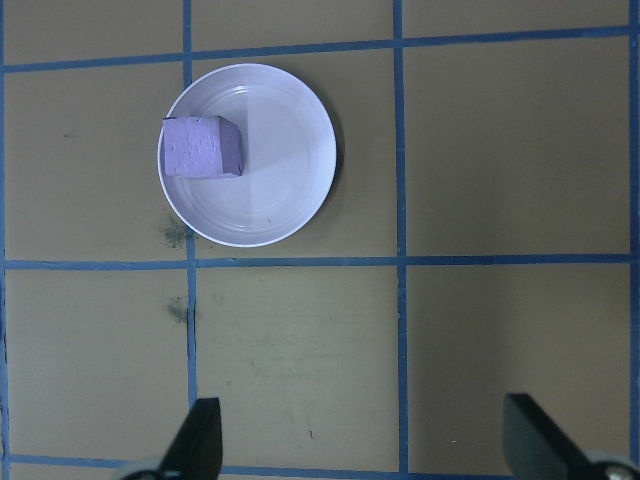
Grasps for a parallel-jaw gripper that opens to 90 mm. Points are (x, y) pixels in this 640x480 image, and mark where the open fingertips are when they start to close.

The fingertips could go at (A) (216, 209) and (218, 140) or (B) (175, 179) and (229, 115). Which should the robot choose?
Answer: B

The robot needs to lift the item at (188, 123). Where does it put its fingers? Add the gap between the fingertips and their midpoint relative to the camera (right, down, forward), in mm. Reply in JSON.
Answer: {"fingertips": [[192, 115], [219, 187]], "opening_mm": 83, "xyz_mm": [-128, -92, 494]}

